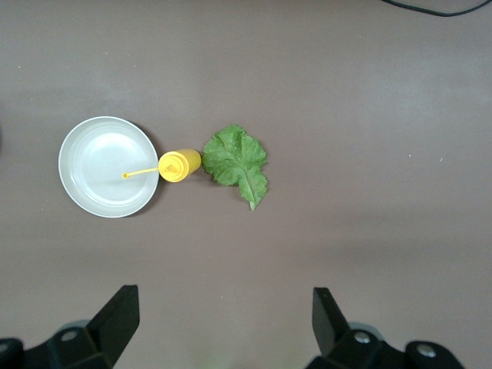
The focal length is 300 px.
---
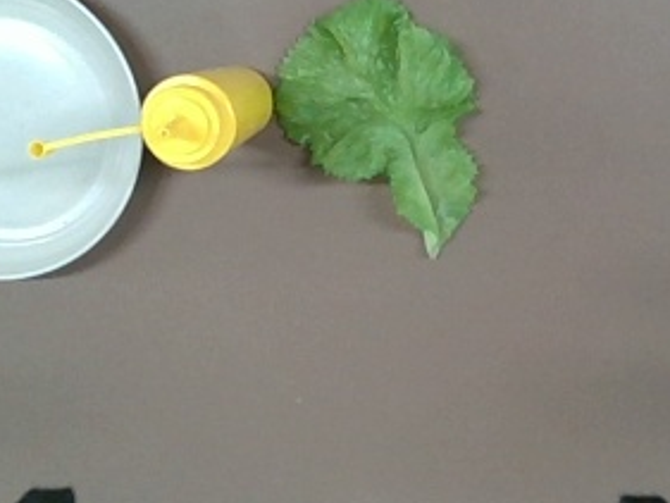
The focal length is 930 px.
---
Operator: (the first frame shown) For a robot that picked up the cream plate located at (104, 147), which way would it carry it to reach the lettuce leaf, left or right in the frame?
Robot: Right
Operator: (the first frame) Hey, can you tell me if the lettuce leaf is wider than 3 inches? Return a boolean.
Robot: True
